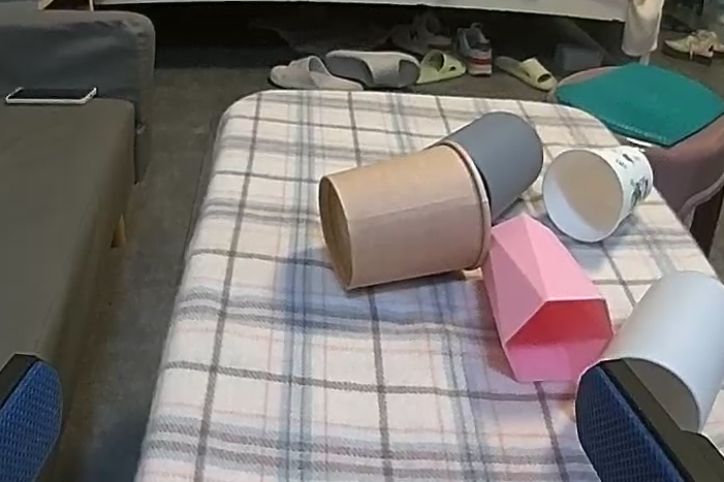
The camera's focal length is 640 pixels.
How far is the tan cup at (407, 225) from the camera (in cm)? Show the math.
Physical size ≈ 7.5 cm
Opposite edges: (392, 158), (419, 277)
Size in the image = √((419 − 392)² + (277 − 158)²) = 122 px
Distance from the camera = focal length × physical size ÷ size in the image = 640 × 7.5 ÷ 122 = 39.3 cm
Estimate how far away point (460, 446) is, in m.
0.302
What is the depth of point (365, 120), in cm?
61.5
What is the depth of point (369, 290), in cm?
40.4
